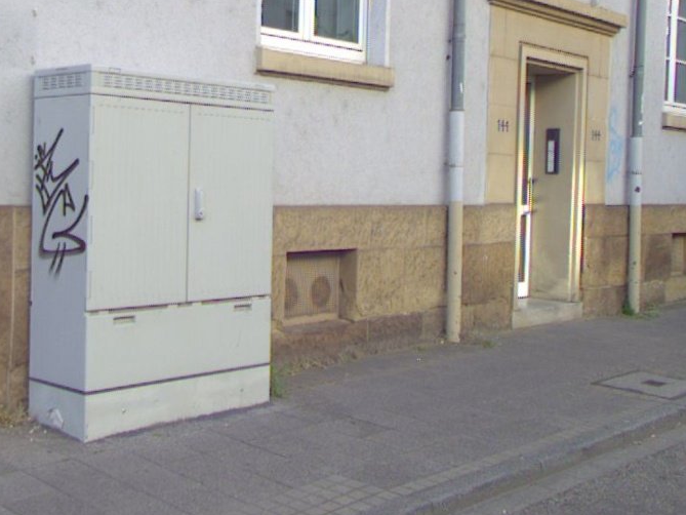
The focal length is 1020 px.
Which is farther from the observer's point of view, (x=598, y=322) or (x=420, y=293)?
(x=598, y=322)

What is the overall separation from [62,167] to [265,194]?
1.93 metres

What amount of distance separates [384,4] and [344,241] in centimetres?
180

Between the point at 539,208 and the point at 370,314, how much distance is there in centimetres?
356

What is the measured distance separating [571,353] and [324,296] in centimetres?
202

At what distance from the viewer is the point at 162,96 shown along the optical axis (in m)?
5.28

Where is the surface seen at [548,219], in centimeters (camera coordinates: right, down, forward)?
(201, -39, 1071)

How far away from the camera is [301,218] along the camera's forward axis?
710 centimetres

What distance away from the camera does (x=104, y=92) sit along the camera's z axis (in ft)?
16.3

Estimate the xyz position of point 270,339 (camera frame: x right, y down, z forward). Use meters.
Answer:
(-0.50, 0.53, 6.89)

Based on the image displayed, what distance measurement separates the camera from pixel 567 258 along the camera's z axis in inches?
418

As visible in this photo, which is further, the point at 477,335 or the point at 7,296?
the point at 477,335

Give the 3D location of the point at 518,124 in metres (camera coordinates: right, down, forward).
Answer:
(1.53, -1.15, 9.42)

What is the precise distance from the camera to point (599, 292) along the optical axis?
1091 cm

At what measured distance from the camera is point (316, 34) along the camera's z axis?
741cm

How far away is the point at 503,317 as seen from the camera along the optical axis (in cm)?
939

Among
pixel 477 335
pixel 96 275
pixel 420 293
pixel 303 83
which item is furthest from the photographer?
pixel 477 335

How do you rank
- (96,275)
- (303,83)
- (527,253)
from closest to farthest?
(96,275), (303,83), (527,253)

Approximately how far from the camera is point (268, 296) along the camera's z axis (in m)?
6.06

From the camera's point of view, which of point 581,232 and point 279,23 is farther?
point 581,232

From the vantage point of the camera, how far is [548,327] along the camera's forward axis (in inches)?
376

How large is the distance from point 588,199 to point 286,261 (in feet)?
15.1

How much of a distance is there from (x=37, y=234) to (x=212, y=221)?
98 cm
